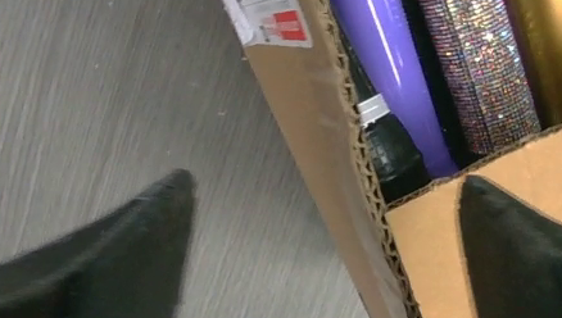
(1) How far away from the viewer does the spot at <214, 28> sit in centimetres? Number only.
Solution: 31.8
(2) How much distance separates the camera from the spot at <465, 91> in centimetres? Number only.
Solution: 25.9
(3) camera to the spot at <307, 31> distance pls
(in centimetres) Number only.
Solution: 11.5
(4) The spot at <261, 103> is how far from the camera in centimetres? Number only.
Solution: 33.0
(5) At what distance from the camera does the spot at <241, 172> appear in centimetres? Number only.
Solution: 33.9
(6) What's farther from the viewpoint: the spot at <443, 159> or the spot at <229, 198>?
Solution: spot at <229, 198>
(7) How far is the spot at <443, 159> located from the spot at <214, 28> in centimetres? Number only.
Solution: 14.8
